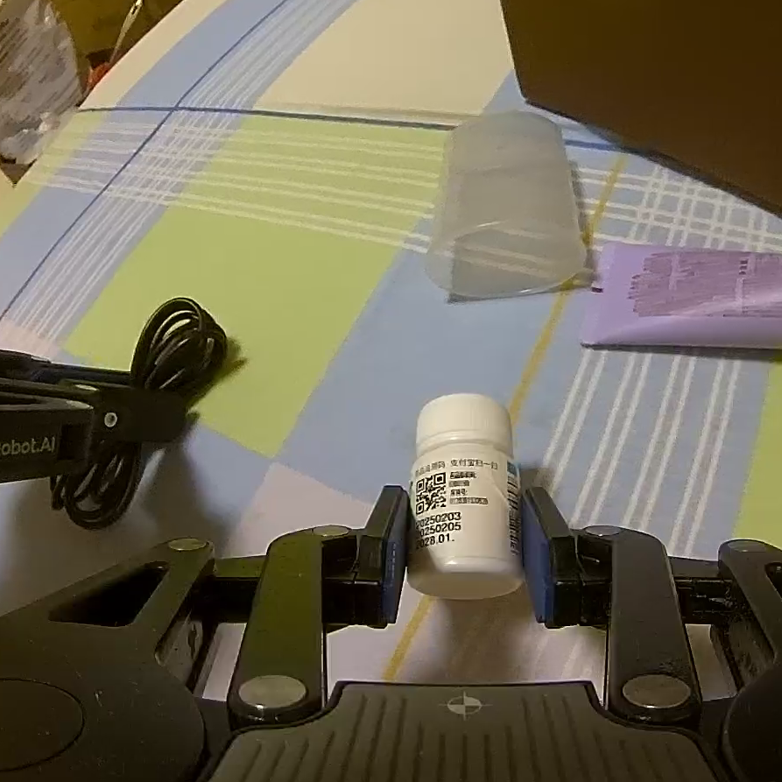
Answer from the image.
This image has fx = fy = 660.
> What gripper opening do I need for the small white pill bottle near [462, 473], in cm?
Approximately 2.3 cm.
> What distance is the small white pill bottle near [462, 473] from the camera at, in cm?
Approximately 13.6 cm.
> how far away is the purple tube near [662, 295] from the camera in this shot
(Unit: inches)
Approximately 8.1 in.
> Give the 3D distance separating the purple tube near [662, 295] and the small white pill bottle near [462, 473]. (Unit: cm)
Approximately 10.5 cm.
